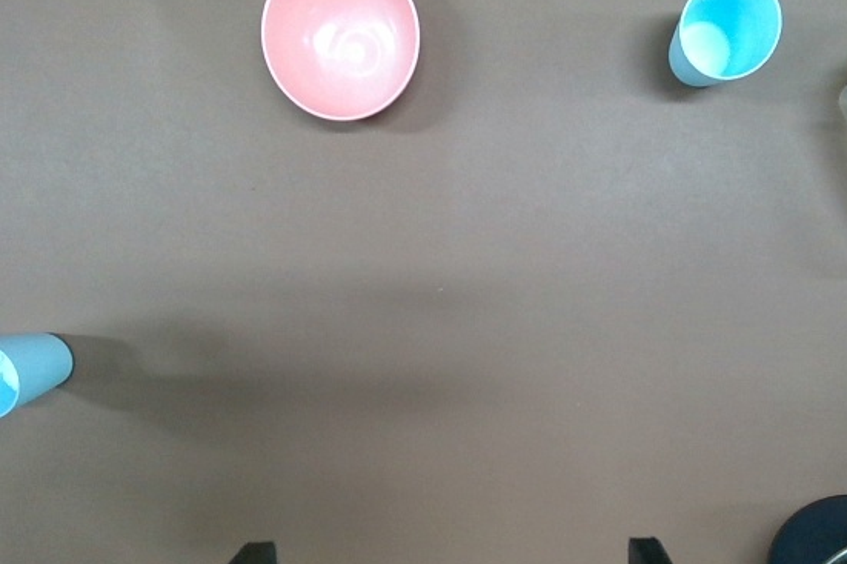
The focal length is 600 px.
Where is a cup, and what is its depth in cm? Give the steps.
Position in the image: (729, 28)
Edge pixels: (681, 15), (773, 49)
Span in the image = √((773 - 681)² + (49 - 15)²) = 98 px
Real span ≈ 8.2 cm
Distance = focal length × real span / span in the image = 600 × 8.2 / 98 = 50.2 cm
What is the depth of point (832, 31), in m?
0.517
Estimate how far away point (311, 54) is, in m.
0.523
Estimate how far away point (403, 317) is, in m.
0.590
